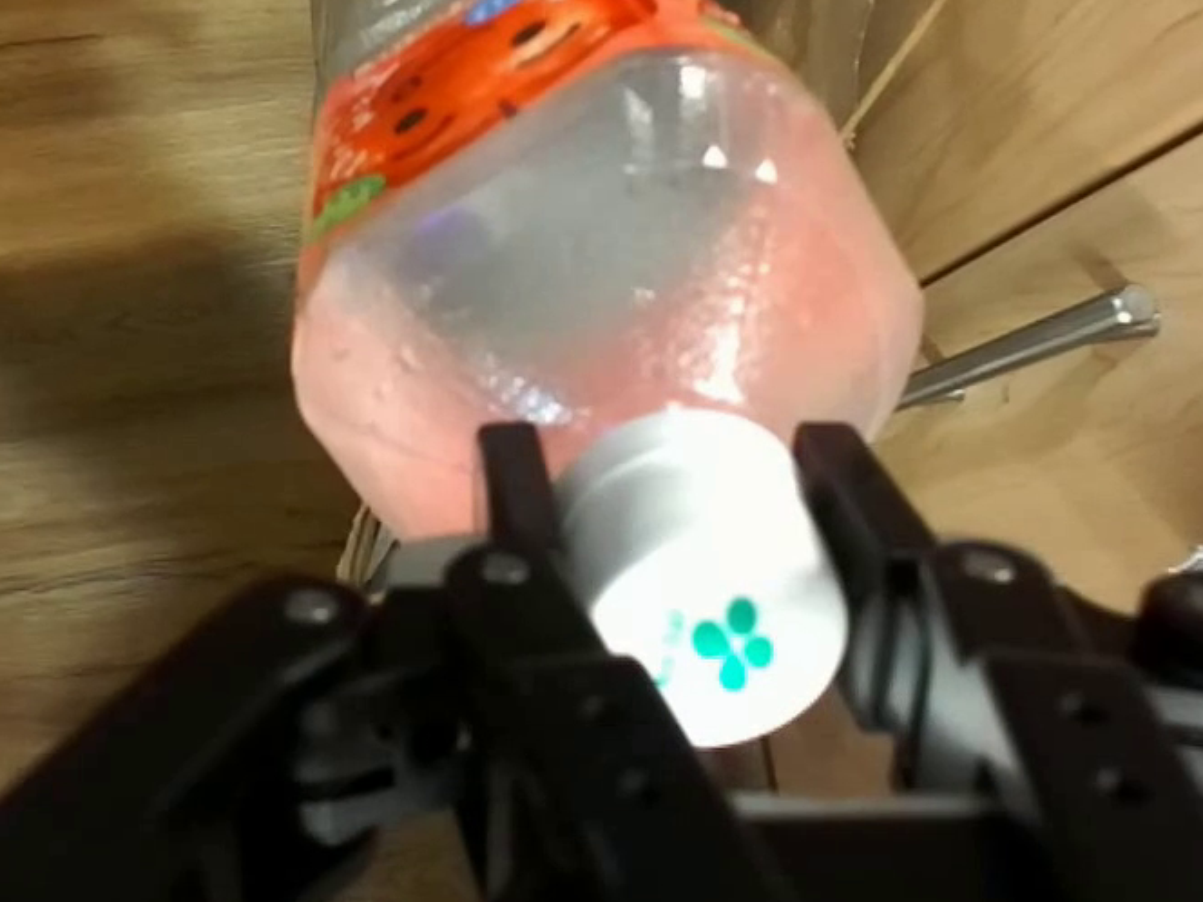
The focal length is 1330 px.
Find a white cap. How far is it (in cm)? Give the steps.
Pixel: (698, 566)
Edges: (644, 417), (761, 734)
Apparent size = √((761 - 644)² + (734 - 417)²) = 338 px
Real size ≈ 3.9 cm
Depth = focal length × real size / apparent size = 1330 × 3.9 / 338 = 15.3 cm
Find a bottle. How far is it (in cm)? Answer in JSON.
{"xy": [602, 267], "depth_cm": 18.1}
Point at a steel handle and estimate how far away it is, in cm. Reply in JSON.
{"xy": [1118, 316], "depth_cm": 35.5}
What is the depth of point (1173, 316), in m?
0.379
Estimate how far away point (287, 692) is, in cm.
10.8
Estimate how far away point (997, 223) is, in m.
0.468
